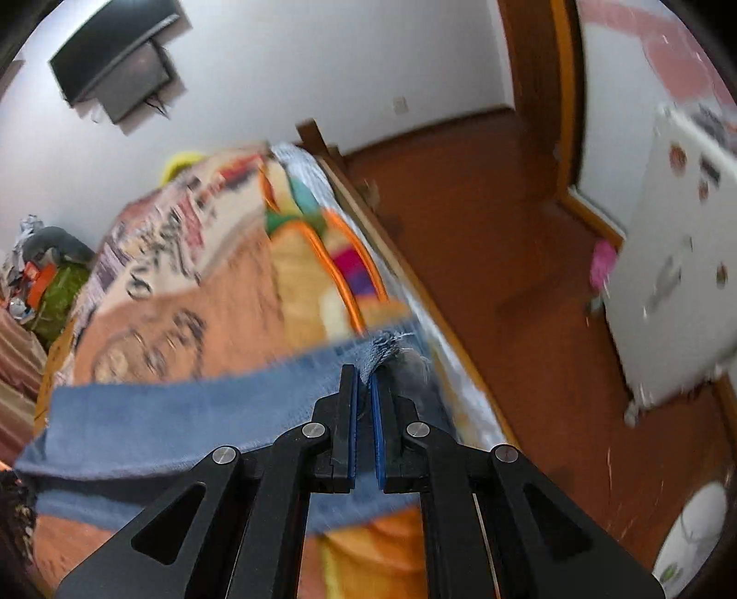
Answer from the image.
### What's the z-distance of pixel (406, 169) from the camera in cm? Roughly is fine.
Around 133 cm.

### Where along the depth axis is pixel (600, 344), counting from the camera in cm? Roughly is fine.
Around 60 cm.

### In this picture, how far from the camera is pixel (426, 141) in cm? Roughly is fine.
Around 149 cm.

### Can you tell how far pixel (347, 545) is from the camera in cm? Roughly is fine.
Around 15 cm.

